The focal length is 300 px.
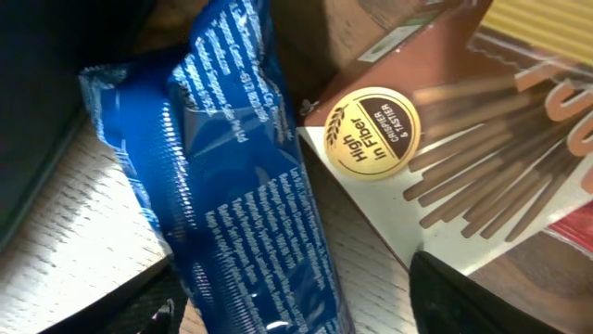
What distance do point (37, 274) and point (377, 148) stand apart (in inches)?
5.23

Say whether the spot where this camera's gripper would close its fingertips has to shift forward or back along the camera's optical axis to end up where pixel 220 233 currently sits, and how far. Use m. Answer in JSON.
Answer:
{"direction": "back", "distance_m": 0.025}

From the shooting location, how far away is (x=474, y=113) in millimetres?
77

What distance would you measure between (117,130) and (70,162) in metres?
0.052

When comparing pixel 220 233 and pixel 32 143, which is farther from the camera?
pixel 32 143

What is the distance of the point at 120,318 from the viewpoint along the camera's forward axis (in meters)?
0.064

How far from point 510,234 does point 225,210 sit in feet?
0.268

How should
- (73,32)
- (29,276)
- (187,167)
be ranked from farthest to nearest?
(29,276)
(73,32)
(187,167)

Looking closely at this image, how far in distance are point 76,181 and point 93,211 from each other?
0.040 feet

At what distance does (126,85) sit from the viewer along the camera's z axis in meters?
0.064

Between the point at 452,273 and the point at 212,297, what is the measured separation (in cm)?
6.0

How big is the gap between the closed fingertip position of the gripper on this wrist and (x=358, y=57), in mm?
72

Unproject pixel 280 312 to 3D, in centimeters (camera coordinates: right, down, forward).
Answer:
(-0.4, 3.8, 7.9)

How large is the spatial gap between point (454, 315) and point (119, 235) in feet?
0.360

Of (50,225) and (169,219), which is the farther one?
(50,225)

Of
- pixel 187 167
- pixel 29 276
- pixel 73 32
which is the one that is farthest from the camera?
pixel 29 276

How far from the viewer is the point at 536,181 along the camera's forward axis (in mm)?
82

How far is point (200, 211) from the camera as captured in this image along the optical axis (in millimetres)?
67

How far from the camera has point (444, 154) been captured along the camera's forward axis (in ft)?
0.261

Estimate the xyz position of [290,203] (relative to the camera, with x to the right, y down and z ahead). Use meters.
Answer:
(-0.001, 0.009, 0.074)

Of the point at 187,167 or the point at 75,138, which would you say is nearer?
the point at 187,167

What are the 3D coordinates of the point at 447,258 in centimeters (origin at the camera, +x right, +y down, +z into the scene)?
(4.6, 2.8, 8.9)

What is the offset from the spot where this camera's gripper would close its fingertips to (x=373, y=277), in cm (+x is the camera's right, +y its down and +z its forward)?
(3.3, 1.2, 3.0)

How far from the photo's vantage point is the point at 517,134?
0.258ft

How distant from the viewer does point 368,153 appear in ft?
0.258

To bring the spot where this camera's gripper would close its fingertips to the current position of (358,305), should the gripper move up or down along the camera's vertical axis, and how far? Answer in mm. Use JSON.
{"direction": "down", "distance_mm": 25}

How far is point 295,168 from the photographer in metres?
0.072
